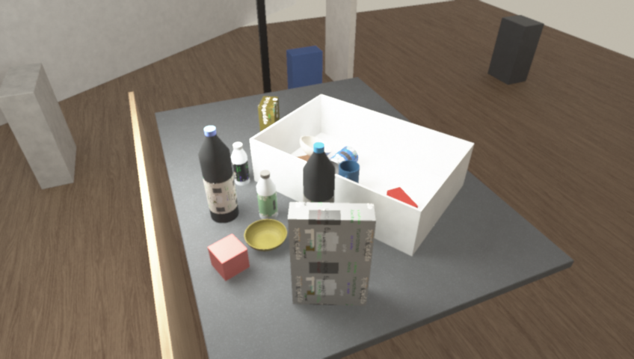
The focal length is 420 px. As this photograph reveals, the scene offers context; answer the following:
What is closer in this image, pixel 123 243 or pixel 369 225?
pixel 369 225

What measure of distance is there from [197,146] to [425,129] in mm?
862

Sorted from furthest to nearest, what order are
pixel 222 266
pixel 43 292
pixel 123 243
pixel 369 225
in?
pixel 123 243 → pixel 43 292 → pixel 222 266 → pixel 369 225

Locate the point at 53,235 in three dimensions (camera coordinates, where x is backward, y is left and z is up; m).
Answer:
(-2.455, 1.537, -0.325)

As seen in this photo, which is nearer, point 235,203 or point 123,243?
point 235,203

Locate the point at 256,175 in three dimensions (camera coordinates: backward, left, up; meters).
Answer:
(-1.445, 0.207, 0.014)

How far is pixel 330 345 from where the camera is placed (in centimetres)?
97.4

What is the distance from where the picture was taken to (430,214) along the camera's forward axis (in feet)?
3.905

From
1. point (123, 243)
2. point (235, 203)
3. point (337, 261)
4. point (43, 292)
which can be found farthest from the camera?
point (123, 243)

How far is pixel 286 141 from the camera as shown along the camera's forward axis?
153.8cm

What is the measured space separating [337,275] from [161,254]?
0.501 m

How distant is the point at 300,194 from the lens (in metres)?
1.356

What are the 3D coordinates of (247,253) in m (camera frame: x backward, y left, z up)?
(-1.125, 0.187, -0.199)

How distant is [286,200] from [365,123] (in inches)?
16.98

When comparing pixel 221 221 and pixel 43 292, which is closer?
pixel 221 221

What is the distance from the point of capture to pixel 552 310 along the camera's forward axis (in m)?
2.047

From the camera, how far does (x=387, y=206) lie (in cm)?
115.1

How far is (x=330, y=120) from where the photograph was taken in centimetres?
165.6

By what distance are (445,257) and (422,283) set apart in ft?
0.407

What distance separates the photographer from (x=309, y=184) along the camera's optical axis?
1111 millimetres

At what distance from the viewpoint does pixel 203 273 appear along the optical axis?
44.96 inches

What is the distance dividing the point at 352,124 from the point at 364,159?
14.5 centimetres

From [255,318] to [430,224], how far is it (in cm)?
56.8
